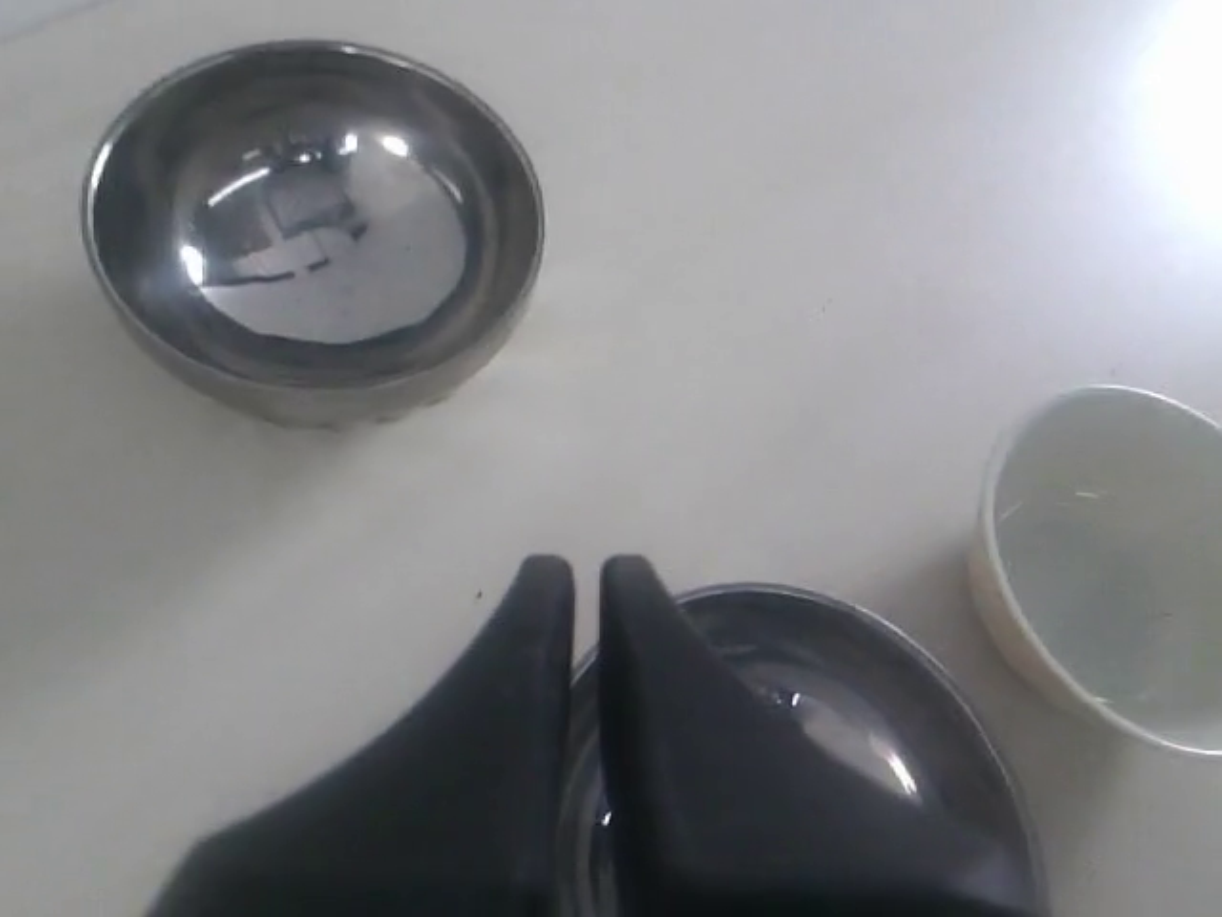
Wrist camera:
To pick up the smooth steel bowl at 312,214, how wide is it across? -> about 15.2 cm
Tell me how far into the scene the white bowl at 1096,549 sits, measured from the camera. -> about 36.4 cm
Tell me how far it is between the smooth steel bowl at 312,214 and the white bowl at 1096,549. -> about 32.7 cm
